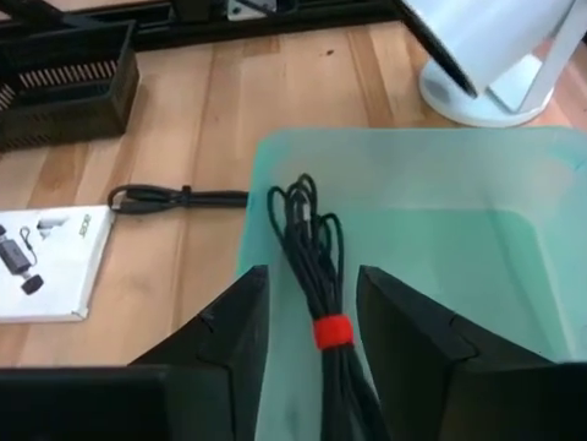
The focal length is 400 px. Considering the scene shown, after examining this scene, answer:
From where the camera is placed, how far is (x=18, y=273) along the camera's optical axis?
0.860ft

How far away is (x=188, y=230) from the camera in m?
0.288

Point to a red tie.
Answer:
[330,331]

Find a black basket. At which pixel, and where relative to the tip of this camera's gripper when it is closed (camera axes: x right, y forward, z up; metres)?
[39, 80], offset (-0.265, 0.284, 0.160)

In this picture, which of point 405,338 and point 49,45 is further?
point 49,45

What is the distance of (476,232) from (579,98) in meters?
0.171

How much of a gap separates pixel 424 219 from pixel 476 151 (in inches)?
2.22

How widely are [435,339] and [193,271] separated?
221mm

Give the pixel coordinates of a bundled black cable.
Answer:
(310, 227)

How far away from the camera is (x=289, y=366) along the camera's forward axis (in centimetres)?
22.7

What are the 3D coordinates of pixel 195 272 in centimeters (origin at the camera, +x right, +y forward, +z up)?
(-6.6, 26.7, -3.5)

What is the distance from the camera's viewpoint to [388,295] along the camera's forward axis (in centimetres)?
8.6

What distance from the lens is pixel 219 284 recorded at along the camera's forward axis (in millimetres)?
261

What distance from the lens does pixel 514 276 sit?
246 mm

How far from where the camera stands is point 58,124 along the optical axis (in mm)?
332

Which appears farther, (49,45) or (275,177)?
(49,45)

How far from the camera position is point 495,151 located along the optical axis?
23.7 centimetres

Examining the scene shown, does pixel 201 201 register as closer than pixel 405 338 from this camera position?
No

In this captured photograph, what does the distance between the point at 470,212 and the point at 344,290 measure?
0.103m

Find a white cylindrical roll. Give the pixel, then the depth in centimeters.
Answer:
[505, 49], 25.1 centimeters

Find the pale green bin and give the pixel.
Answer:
(481, 245)

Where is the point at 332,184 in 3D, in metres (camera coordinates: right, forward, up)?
(0.025, 0.264, 0.024)
